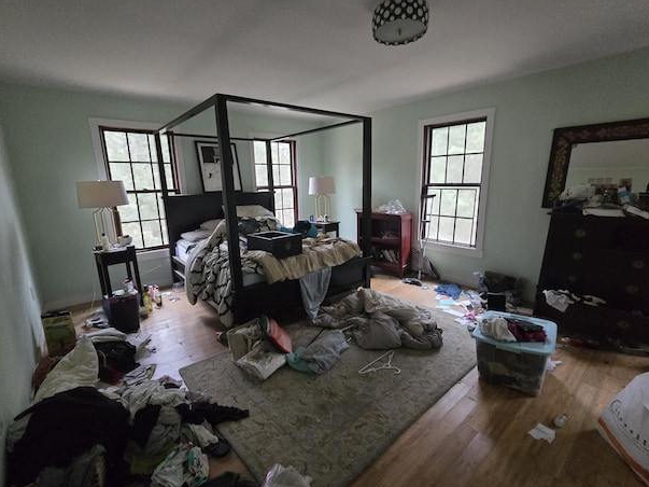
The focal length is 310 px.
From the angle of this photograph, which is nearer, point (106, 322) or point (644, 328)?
point (644, 328)

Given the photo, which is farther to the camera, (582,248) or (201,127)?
(201,127)

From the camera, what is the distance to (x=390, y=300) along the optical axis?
10.3 feet

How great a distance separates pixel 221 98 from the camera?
7.25ft

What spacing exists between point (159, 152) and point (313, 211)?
2725 millimetres

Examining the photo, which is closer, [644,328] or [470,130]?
[644,328]

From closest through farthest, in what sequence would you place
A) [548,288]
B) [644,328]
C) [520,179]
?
[644,328] → [548,288] → [520,179]

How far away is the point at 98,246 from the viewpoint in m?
3.26

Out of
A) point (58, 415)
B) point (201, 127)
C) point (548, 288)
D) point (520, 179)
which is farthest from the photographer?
point (201, 127)

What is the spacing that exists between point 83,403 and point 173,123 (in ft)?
8.25

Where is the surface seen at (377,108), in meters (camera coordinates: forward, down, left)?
(4.60, -2.02, -0.79)

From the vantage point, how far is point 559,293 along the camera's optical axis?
2719 millimetres

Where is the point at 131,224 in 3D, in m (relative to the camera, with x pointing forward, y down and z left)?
(4.00, -0.25, 2.53)

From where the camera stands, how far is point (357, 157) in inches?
203

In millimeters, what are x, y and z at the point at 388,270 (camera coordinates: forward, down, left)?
(4636, 419, -964)

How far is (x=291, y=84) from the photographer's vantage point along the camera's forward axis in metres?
3.41

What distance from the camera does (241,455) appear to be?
62.7 inches

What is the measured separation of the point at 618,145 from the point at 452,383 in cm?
259

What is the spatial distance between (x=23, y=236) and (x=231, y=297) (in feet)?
7.45

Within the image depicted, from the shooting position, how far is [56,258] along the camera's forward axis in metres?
3.47

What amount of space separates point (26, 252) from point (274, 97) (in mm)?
3148

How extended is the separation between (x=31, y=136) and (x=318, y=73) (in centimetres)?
306

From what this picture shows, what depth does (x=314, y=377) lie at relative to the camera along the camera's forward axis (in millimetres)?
2221
